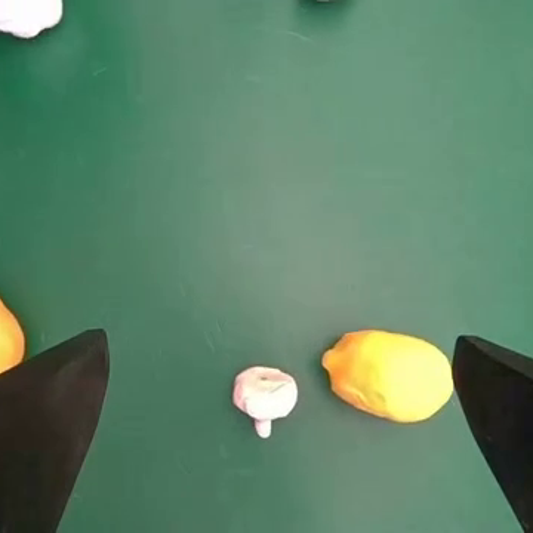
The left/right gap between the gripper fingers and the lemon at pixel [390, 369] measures 6.7 centimetres right.
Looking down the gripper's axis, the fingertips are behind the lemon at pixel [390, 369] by 11.8 centimetres.
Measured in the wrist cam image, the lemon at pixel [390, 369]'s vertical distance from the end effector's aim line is 7.9 centimetres down.
